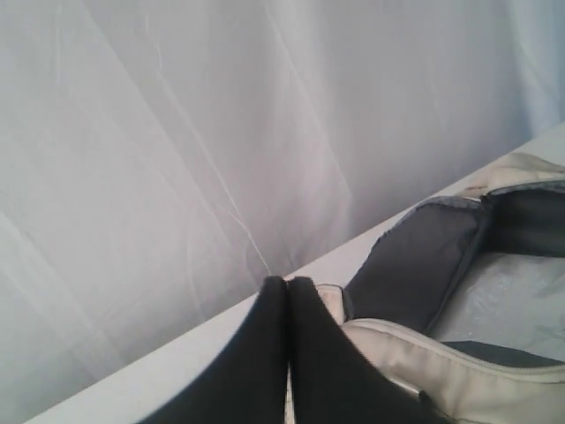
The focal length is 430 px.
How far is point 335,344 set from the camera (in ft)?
0.269

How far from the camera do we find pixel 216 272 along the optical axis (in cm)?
80.7

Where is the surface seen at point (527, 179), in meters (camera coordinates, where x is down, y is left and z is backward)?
(-0.015, -0.287, -0.512)

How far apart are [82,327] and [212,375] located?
2.554 feet

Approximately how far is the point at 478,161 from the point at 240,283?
1.848ft

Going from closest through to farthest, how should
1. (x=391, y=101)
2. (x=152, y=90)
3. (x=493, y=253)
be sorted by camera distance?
(x=493, y=253) → (x=152, y=90) → (x=391, y=101)

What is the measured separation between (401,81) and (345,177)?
0.667 feet

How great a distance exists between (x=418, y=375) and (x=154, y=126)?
533mm

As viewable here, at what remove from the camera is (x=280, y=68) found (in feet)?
2.379

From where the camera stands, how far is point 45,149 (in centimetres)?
64.2

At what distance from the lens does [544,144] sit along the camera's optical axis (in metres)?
0.890

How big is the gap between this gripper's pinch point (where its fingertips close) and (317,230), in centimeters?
73.9

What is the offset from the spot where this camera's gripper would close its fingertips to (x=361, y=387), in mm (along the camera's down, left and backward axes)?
(-2, -11, 52)

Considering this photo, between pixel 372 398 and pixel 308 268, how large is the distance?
2.402 feet

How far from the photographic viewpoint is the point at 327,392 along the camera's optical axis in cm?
6.6

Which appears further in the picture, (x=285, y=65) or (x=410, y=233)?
(x=285, y=65)

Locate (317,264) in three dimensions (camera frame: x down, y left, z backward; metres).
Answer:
(0.131, -0.066, -0.792)

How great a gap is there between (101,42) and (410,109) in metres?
0.549

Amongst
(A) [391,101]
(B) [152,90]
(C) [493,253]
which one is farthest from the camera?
(A) [391,101]

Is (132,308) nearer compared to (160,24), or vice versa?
(160,24)

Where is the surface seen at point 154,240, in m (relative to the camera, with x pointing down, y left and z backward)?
(0.082, 0.217, -0.745)

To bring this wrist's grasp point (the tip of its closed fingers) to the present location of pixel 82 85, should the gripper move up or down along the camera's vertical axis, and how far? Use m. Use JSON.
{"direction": "up", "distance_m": 0.186}

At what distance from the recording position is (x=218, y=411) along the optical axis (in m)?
0.061

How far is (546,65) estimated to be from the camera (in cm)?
91.5

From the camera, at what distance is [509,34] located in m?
0.860

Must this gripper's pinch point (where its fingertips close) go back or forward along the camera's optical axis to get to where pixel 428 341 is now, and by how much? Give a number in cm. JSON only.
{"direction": "forward", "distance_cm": 18.6}
